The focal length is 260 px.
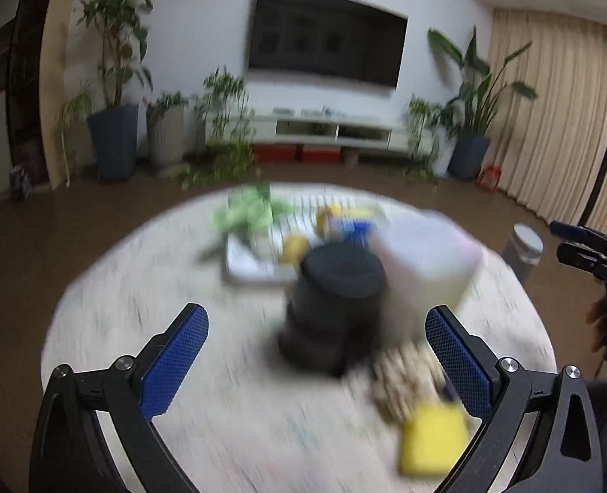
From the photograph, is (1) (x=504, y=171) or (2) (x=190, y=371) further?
(1) (x=504, y=171)

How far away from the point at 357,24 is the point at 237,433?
248.9 centimetres

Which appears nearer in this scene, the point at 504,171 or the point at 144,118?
the point at 144,118

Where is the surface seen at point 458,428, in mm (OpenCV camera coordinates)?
(133, 164, 162)

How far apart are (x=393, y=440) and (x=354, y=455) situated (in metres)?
0.039

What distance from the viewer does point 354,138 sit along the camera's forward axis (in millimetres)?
2047

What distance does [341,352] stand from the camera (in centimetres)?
20.9

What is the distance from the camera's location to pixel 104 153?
1.380 metres

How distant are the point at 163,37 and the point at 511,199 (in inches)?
145.49

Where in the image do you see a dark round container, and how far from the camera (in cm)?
(339, 301), 18.5 cm

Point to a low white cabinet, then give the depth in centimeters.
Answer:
[330, 127], 197.9 centimeters

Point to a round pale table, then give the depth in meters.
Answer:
(154, 301), 0.279 meters

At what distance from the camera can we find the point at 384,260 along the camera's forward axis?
21.5cm

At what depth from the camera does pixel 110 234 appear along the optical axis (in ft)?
3.609

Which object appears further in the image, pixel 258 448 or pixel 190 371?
pixel 190 371

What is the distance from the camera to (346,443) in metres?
0.179

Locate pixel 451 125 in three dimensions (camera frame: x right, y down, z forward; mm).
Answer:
(1442, -1168, 2099)

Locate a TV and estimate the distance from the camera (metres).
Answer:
(326, 39), 1.643 metres

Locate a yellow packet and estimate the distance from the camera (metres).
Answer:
(431,442), 0.155 metres

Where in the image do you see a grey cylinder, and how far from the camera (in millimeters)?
[525, 250], 875 millimeters

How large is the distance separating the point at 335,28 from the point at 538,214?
2705mm

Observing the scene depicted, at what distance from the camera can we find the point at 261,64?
1.675 meters

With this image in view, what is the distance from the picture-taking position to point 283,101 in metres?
1.922
